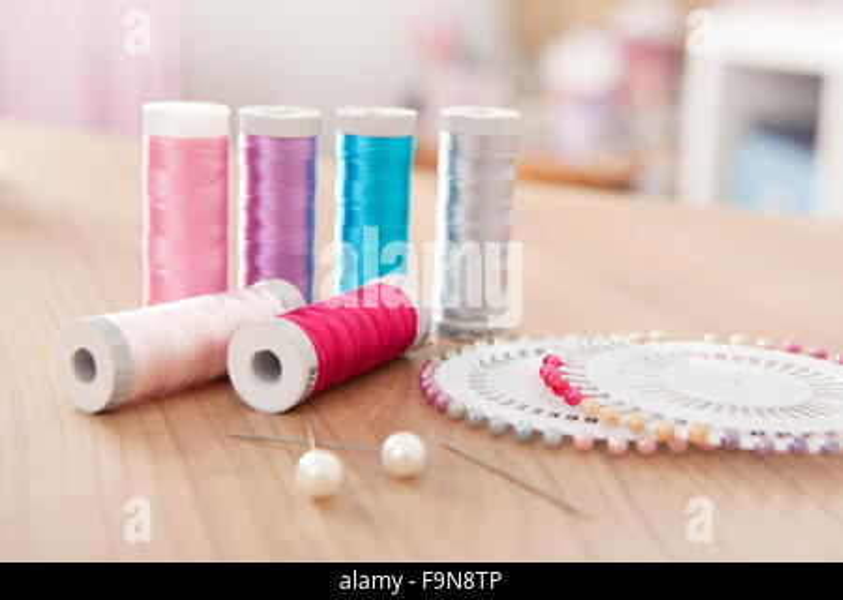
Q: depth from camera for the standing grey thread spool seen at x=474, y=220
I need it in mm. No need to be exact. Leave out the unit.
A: 439
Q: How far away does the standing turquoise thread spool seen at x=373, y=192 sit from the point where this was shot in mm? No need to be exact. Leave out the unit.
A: 437
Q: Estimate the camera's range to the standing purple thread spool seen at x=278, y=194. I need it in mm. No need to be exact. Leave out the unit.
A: 429
